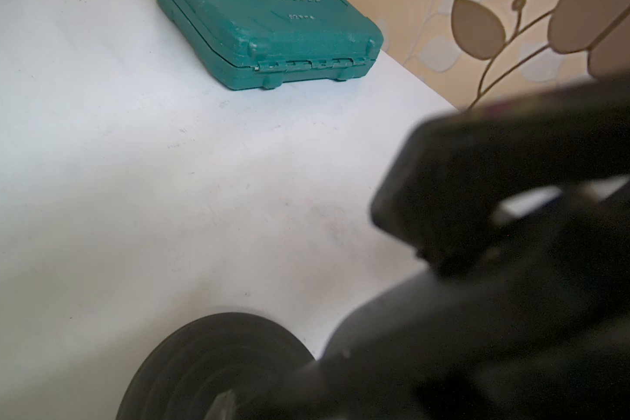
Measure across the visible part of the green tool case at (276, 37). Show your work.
True size ≈ 24.5 cm
Opposite edges: (186, 37), (382, 37)
Apparent size = 382 - 186 = 196 px
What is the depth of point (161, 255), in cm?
18.9
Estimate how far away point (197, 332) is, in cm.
16.2
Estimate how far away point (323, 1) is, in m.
0.38
